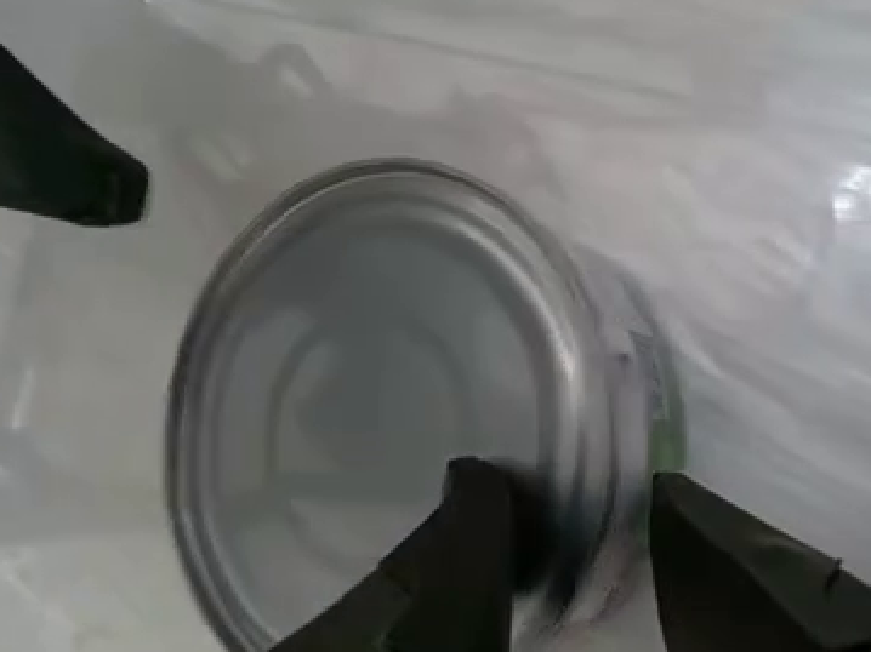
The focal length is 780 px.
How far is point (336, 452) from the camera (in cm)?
11.9
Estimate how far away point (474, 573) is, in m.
0.074
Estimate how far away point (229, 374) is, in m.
0.128
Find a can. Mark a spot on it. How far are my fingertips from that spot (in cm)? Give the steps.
Where the fingertips would meet: pixel (585, 501), depth ≈ 10.9 cm
Can: pixel (413, 338), depth ≈ 11.5 cm
Ahead = object depth − fingertip depth = 11.5 − 10.9 = 0.6 cm
Right of the fingertips ≈ -2.5 cm
Down from the fingertips ≈ -2.3 cm
Total distance = √(ahead² + right² + down²) = √(0.6² + (-2.5)² + (-2.3)²) = 3.4 cm
